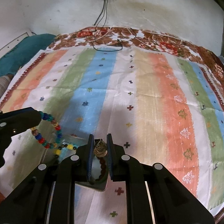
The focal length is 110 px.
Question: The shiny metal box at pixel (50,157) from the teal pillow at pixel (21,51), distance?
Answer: Estimated: 82.9 centimetres.

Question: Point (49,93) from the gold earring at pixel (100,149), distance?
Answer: Estimated: 35.5 centimetres.

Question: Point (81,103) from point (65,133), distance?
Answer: Estimated: 10.9 centimetres.

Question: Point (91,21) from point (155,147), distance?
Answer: Estimated: 100.8 centimetres.

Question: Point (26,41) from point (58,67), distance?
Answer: Estimated: 65.0 centimetres.

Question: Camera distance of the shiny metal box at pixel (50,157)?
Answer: About 21.4 centimetres.

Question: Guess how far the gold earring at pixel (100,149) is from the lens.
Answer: It's 11.6 centimetres away.

